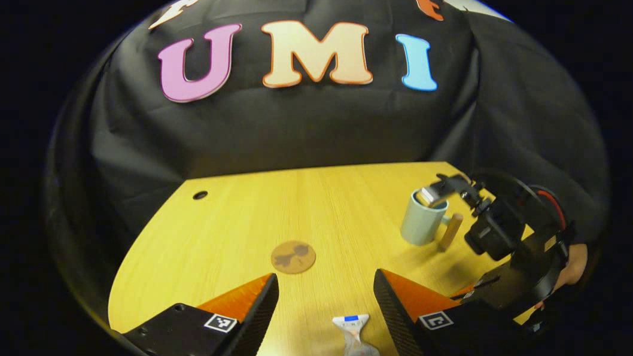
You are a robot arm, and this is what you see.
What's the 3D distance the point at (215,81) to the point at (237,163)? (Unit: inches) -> approx 13.3 in
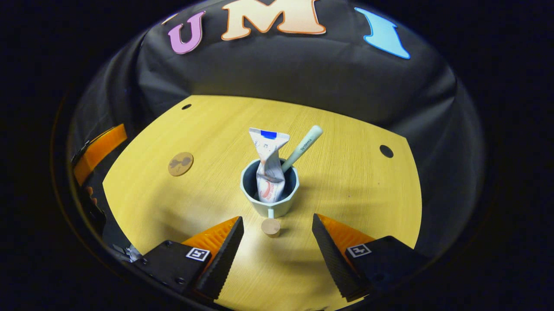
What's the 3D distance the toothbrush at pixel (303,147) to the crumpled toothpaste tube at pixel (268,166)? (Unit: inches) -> approx 1.9 in
